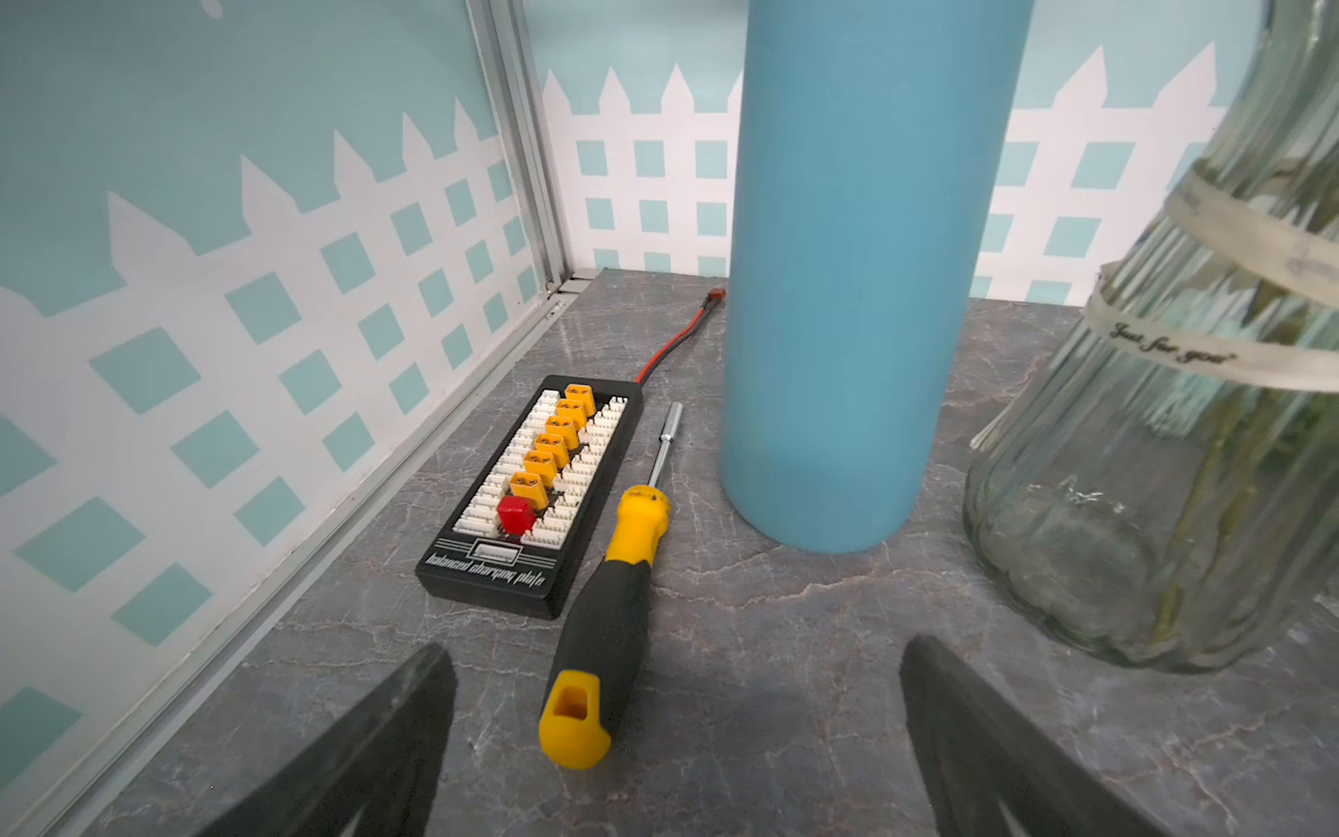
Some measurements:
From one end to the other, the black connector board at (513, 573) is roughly 13.2 centimeters.
